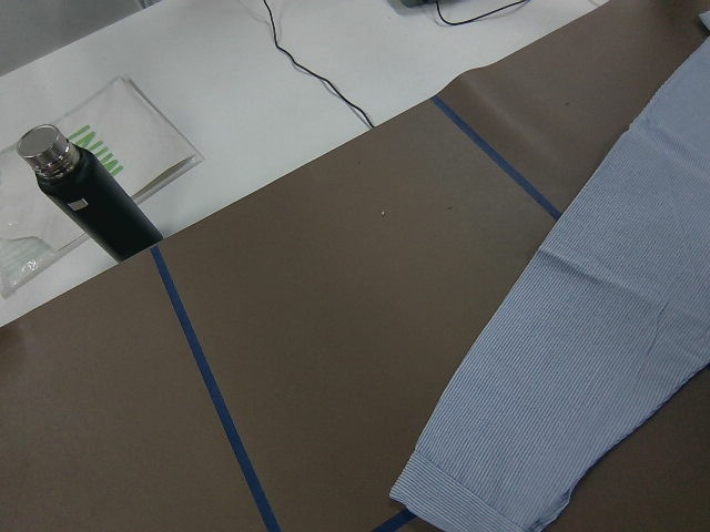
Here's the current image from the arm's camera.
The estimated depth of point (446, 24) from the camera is 0.905 m.
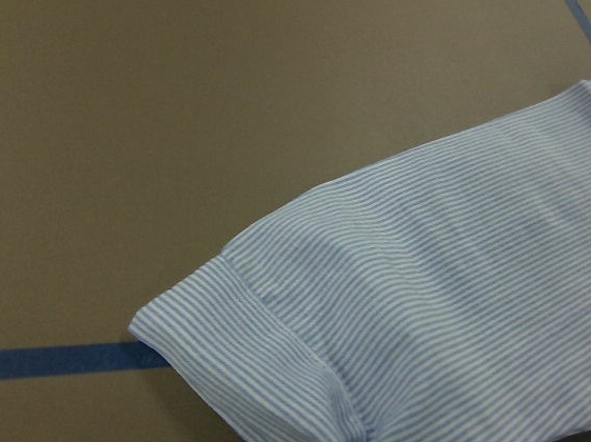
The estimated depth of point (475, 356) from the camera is 0.185 m.
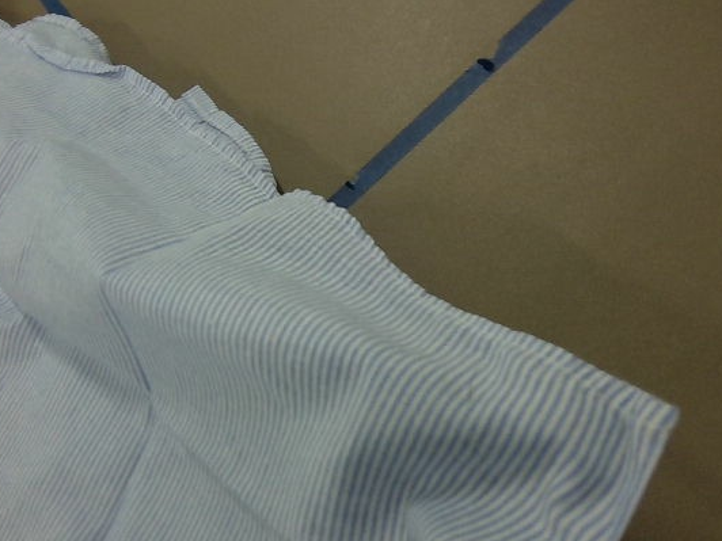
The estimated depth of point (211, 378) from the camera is 0.202 m.
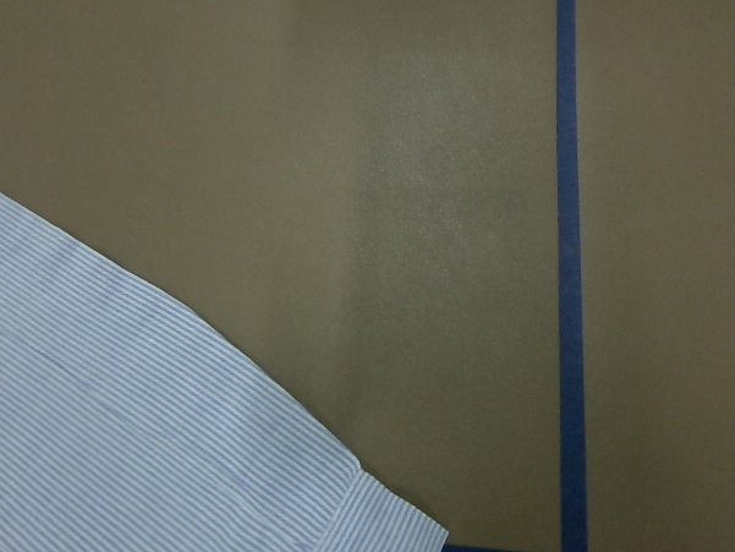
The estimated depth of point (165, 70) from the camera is 0.305 m.
